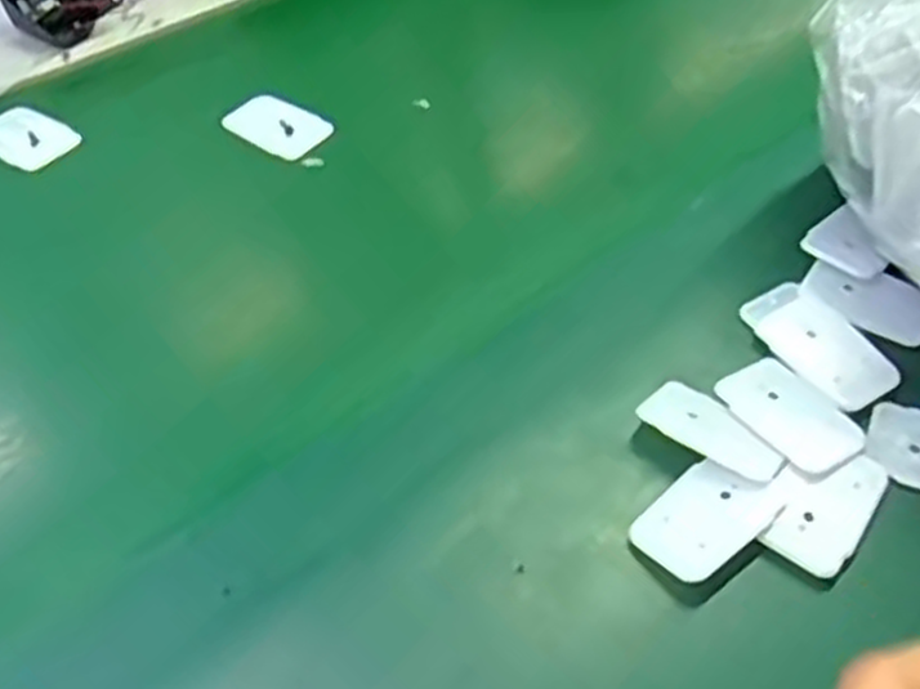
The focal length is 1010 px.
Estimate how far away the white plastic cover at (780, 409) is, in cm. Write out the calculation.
Endpoints: (738, 370), (846, 460)
Actual size ≈ 6.8 cm
Size in pixels = sqrt((846 - 738)^2 + (460 - 370)^2) = 141 px
Depth = focal length * actual size / size in pixels = 1010 * 6.8 / 141 = 48.7 cm
